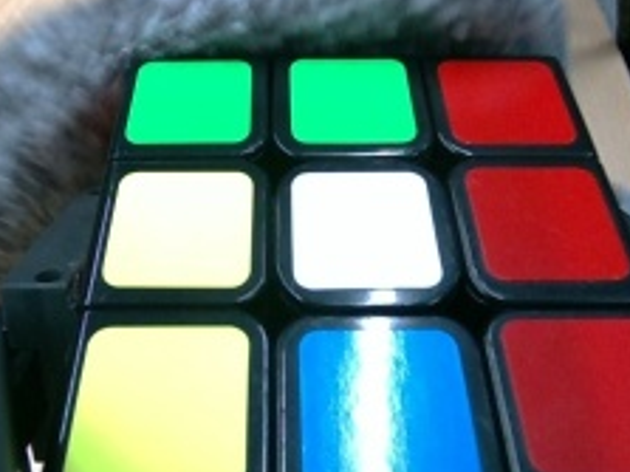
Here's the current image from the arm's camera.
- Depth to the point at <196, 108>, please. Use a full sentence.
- The distance from the camera to the point at <196, 108> is 8.7 centimeters.
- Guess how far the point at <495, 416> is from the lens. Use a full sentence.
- Relative to the camera, the point at <495, 416> sits at a depth of 6.3 centimeters.
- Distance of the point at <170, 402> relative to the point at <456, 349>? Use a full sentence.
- From the point at <456, 349> to the point at <170, 402> it is 3.1 centimeters.
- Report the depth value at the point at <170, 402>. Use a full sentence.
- The estimated depth of the point at <170, 402> from the camera is 6.3 centimeters.
